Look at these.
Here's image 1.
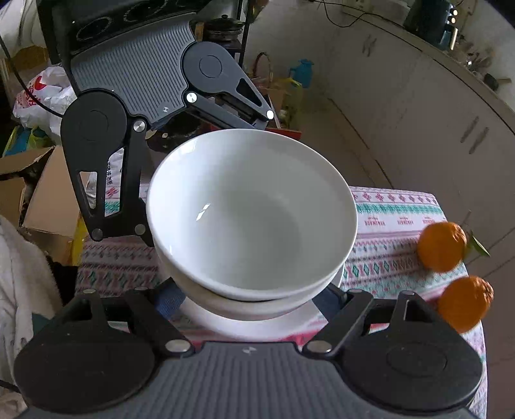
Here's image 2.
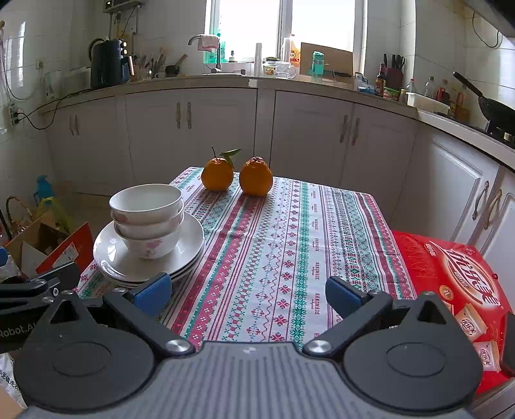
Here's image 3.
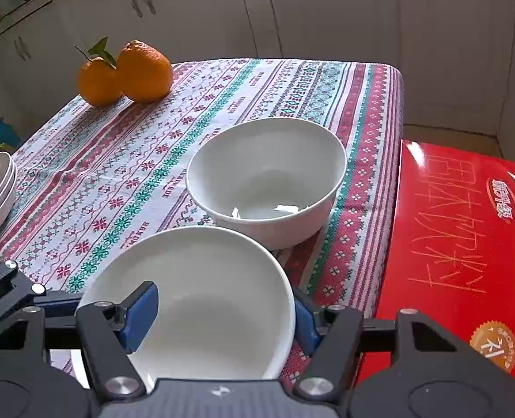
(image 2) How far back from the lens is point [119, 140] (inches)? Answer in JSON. {"answer_in": 48.0}
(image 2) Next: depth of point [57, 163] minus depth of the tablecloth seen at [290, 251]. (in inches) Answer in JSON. {"answer_in": 37.5}
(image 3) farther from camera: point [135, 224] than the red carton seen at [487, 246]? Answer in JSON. {"answer": true}
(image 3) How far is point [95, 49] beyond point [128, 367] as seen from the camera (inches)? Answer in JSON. {"answer_in": 13.4}
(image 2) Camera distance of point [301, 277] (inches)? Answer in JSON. {"answer_in": 14.2}
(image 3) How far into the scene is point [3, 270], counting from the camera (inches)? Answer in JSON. {"answer_in": 5.7}
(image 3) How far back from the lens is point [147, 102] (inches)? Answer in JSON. {"answer_in": 17.1}
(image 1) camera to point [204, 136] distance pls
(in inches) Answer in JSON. {"answer_in": 4.9}
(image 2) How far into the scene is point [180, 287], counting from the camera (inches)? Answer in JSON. {"answer_in": 13.0}
